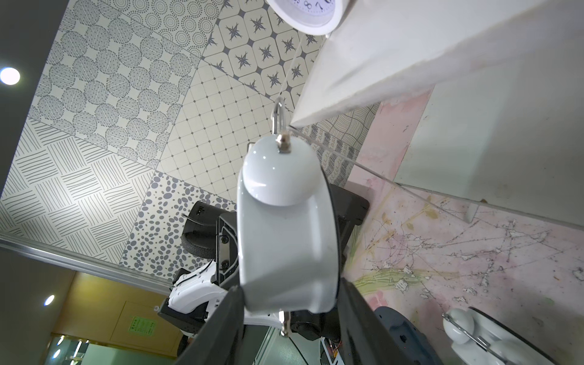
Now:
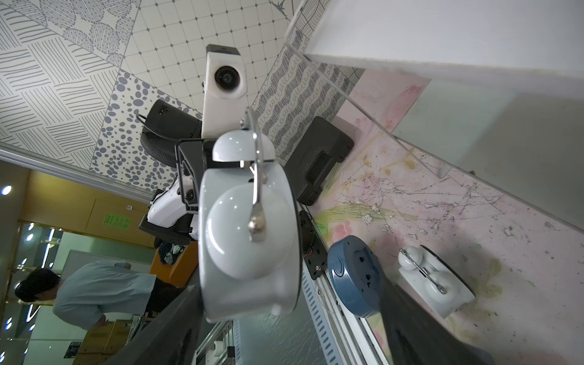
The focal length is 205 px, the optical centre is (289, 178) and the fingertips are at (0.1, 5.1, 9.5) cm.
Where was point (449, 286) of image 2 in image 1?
[523, 362]
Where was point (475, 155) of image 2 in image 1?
[483, 181]
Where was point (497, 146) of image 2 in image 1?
[500, 167]
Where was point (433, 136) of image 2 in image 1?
[434, 174]
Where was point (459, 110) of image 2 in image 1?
[451, 144]
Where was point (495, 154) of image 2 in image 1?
[500, 175]
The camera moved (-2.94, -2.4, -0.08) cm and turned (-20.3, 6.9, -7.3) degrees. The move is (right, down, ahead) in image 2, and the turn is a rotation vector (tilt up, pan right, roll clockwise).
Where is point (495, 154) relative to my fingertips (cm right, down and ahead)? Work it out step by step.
Same point in image 1: (500, 175)
Lens distortion: small
Corrected for the turn = (500, 175) rotated by (20.3, -6.9, 7.3) degrees = (465, 128)
Shift in x = 465 - 495 = -30 px
Pixels from centre = 465 - 289 = 176 px
Depth = (focal length × move right - pixels from centre × move ahead) / shift = (205 × (-2.94) - 176 × (-0.08)) / (-30) = (-602.7 - (-14.08)) / (-30) = -588.62 / (-30) = 19.6 cm
Right of the camera = (x - centre x) × depth / focal length = (495 - 289) × 19.6 / 205 = 19.7 cm
Down from the camera = (y - centre y) × depth / focal length = (154 - 178) × 19.6 / 205 = -2.3 cm
Offset = (right, down, depth) - fingertips = (19.7, -2.3, 19.6) - (0.1, 5.1, 9.5) = (19.6, -7.4, 10.1) cm
Is that point where the fingertips would close? no
